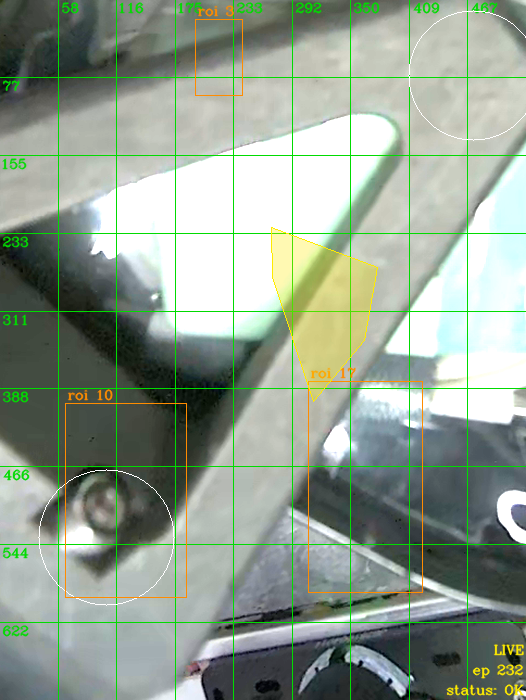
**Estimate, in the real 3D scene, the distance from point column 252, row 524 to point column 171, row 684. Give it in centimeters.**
1.7 centimeters

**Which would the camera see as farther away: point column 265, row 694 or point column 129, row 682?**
point column 265, row 694

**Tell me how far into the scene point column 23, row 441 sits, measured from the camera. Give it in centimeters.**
7.5 centimeters

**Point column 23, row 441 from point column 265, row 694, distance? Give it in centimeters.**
47.4 centimeters

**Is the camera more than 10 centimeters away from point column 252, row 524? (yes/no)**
no

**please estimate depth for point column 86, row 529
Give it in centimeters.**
7.8 centimeters

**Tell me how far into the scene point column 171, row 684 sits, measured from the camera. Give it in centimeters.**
8.7 centimeters

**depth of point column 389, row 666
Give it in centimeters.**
46.2 centimeters

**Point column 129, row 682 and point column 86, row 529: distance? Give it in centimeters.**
1.6 centimeters

